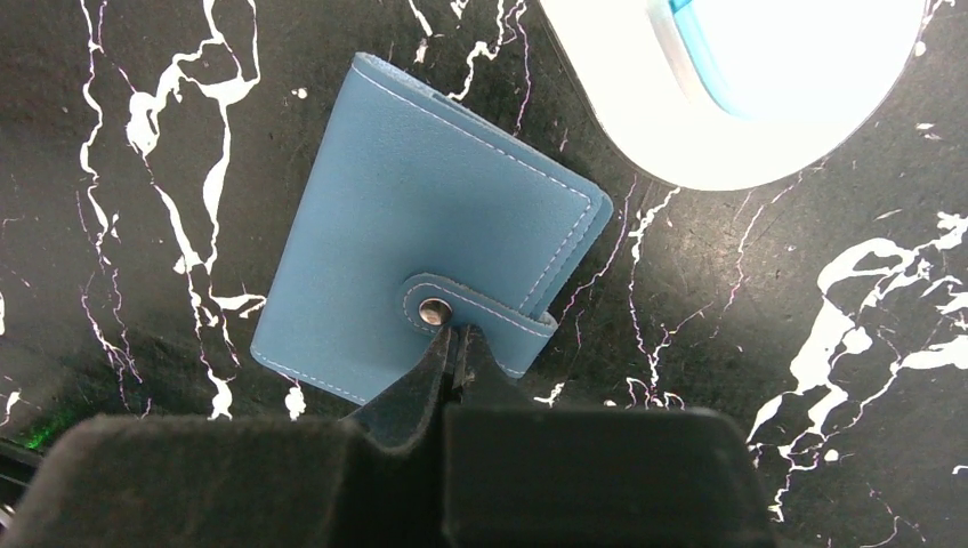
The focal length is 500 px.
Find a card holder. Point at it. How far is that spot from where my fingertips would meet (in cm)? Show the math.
Where the fingertips would meet: at (458, 338), depth ≈ 14.9 cm
Card holder: at (445, 216), depth ≈ 13.4 cm
Forward = object depth - fingertip depth = 13.4 - 14.9 = -1.5 cm
Right of the fingertips ≈ -0.3 cm
Down from the fingertips ≈ -3.5 cm
Straight-line distance = sqrt(forward^2 + right^2 + down^2) = sqrt((-1.5)^2 + (-0.3)^2 + (-3.5)^2) = 3.8 cm
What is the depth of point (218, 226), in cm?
16.7
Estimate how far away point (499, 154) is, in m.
0.126
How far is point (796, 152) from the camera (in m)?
0.120
